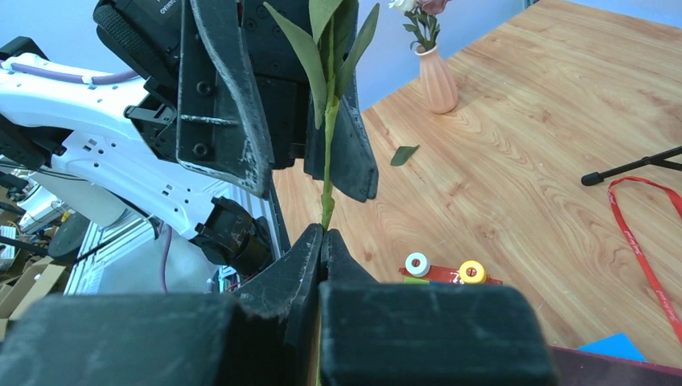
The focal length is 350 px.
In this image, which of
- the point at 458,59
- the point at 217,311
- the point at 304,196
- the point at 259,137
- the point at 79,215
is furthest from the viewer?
the point at 79,215

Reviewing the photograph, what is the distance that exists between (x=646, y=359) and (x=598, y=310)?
51 millimetres

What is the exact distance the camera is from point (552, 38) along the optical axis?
0.638 metres

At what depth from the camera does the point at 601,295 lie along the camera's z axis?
14.15 inches

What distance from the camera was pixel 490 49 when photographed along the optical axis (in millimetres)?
701

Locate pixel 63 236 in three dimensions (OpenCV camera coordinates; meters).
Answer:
(-1.138, 0.186, 1.415)

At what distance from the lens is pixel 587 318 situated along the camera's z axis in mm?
353

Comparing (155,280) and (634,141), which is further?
(155,280)

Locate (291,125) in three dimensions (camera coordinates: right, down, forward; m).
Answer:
(-0.025, -0.036, 0.187)

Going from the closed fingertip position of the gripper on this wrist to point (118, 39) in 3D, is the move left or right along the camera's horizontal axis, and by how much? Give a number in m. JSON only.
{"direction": "left", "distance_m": 0.137}

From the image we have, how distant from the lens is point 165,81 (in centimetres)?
25.1

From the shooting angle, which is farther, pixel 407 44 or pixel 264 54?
pixel 407 44

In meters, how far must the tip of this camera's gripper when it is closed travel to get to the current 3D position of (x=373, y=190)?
0.031

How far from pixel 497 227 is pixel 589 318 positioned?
143 millimetres

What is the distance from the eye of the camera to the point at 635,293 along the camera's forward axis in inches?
13.68

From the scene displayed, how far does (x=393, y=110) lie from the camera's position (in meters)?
0.716

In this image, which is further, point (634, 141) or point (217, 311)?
point (634, 141)

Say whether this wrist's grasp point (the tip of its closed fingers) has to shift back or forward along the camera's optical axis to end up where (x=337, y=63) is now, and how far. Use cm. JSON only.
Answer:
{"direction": "back", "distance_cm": 3.2}

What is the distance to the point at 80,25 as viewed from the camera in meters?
0.610

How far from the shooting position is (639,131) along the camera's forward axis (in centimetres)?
45.1

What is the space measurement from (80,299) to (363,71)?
2.617ft

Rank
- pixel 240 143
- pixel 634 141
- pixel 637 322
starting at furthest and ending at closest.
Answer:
pixel 634 141
pixel 637 322
pixel 240 143

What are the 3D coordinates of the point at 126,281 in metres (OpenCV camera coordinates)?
(-0.470, 0.202, 0.763)

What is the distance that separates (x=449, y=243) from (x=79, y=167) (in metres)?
0.484

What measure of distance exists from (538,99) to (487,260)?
0.999ft

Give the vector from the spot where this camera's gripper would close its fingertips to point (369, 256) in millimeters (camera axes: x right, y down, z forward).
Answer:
(54, 80, 372)

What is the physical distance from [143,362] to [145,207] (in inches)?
19.66
